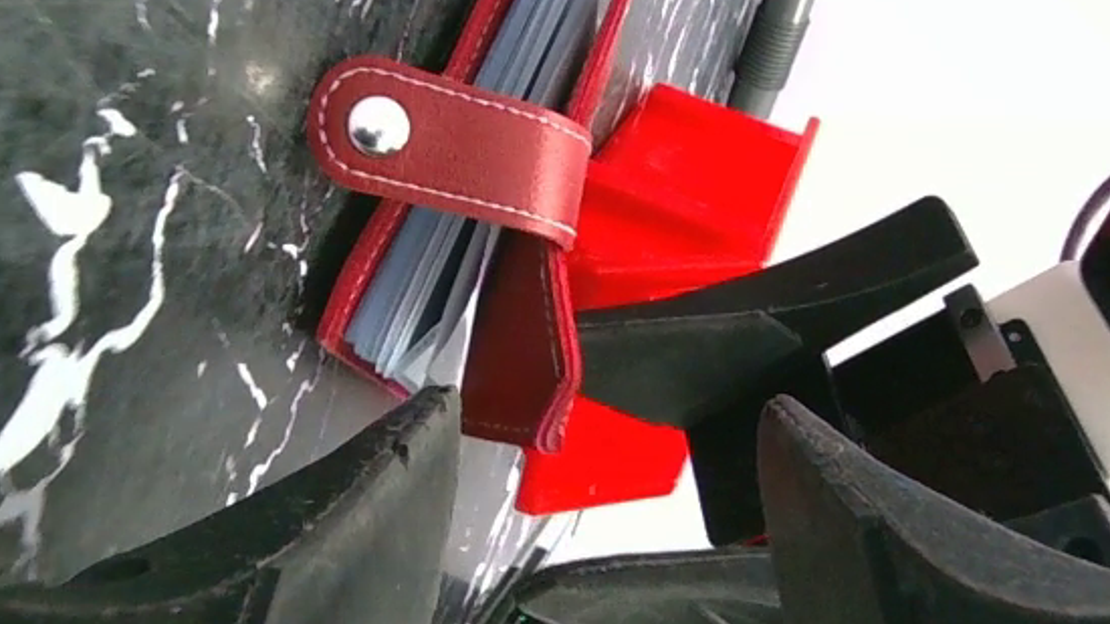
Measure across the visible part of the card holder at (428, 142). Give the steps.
Physical size: about 4.8 cm
Edges: (310, 140), (584, 179)
Size in the image = sqrt((584 - 310)^2 + (179 - 140)^2) = 277 px
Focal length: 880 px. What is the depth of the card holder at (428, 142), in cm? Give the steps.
Distance from the camera = focal length * physical size / size in the image = 880 * 4.8 / 277 = 15.2 cm
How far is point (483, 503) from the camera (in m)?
0.408
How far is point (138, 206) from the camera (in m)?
0.108
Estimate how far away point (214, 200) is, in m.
0.123
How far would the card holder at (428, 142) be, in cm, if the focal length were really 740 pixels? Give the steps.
Distance from the camera = focal length * physical size / size in the image = 740 * 4.8 / 277 = 12.8 cm
